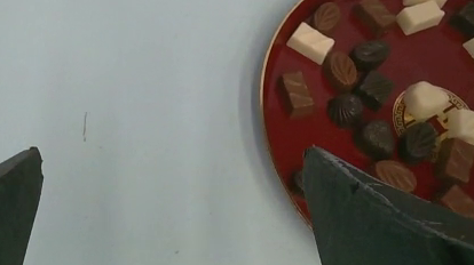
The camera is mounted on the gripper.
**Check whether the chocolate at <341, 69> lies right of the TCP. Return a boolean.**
true

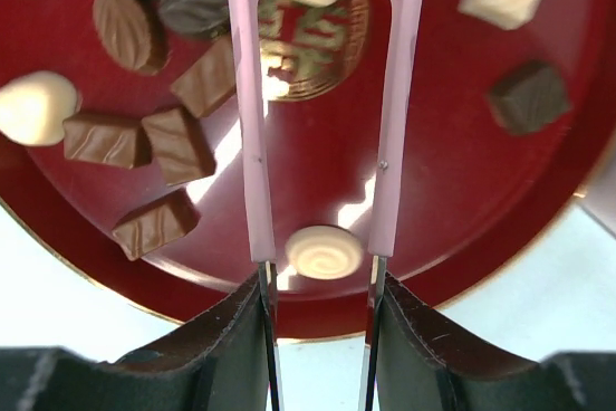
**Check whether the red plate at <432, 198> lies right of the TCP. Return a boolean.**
true

